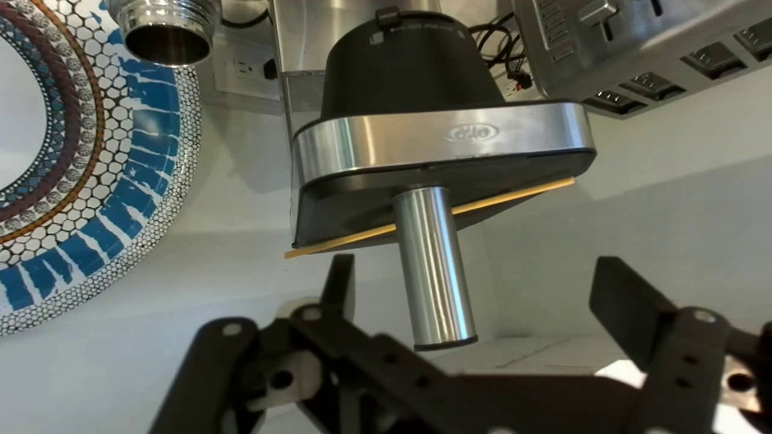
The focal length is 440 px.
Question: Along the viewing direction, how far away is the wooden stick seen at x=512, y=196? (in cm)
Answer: 27

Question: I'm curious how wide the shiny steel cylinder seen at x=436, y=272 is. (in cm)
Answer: 3

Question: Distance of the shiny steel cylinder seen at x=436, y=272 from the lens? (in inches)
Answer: 9

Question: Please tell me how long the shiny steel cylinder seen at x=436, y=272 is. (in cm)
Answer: 8

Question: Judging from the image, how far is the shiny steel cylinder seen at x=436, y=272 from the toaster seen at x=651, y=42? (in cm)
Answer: 38

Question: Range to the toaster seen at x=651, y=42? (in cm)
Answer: 44

